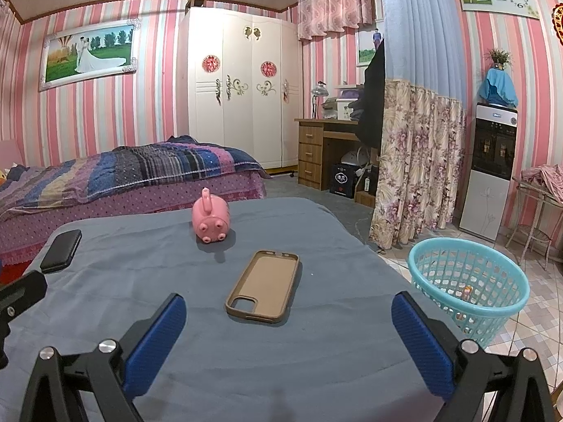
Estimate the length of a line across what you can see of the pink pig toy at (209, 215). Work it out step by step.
Physical size ≈ 7.5 cm
Endpoints: (191, 215), (230, 215)
Apparent size = 230 − 191 = 39 px
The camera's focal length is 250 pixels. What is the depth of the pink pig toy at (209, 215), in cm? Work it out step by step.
Depth = focal length × physical size / apparent size = 250 × 7.5 / 39 = 48.1 cm
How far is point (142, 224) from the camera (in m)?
0.516
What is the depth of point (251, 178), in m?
1.465
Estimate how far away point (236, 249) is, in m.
0.443
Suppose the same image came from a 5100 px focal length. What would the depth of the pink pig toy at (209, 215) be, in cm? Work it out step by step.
Depth = focal length × physical size / apparent size = 5100 × 7.5 / 39 = 980.8 cm
